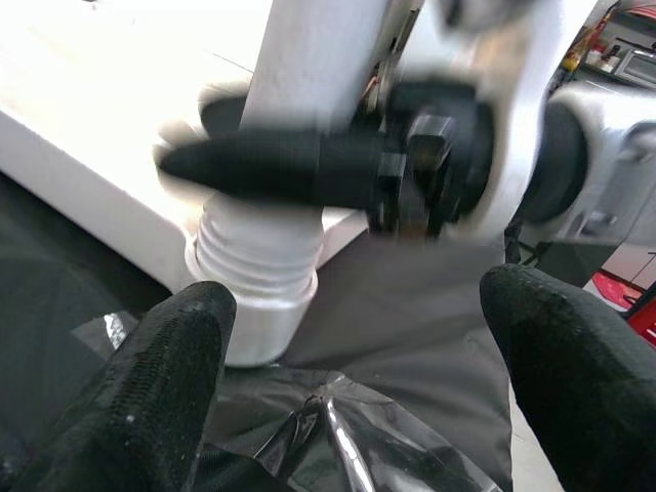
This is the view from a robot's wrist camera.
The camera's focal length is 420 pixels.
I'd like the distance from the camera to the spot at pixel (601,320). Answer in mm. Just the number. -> 69
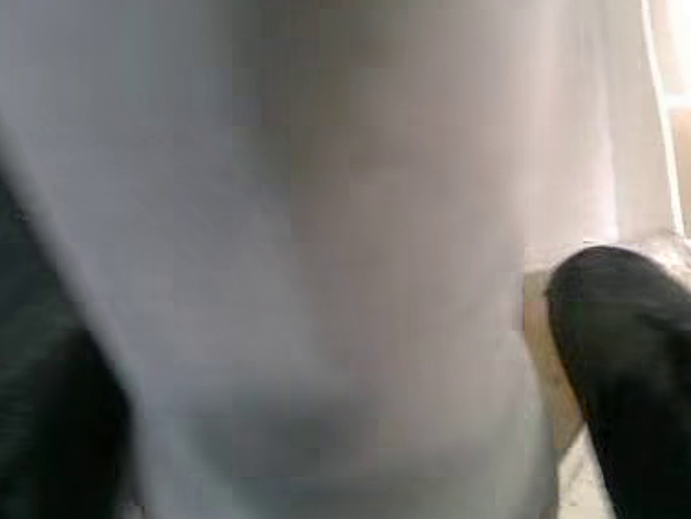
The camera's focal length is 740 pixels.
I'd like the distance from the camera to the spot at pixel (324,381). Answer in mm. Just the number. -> 64
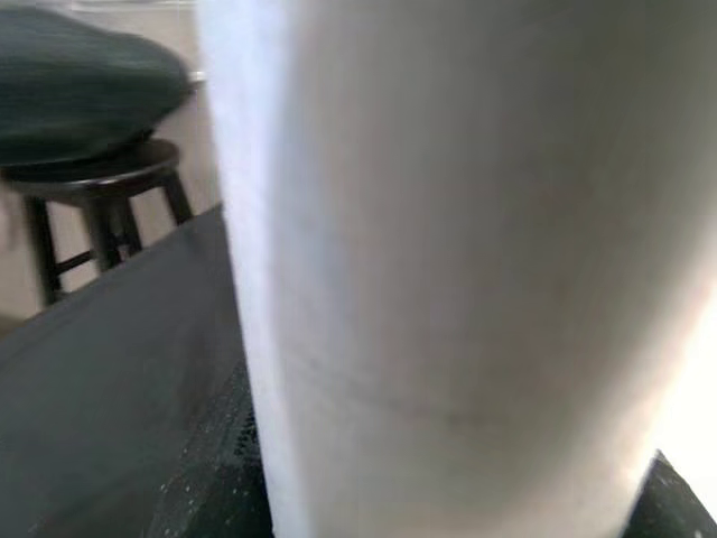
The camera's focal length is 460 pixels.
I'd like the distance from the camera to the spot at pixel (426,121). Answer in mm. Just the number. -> 44
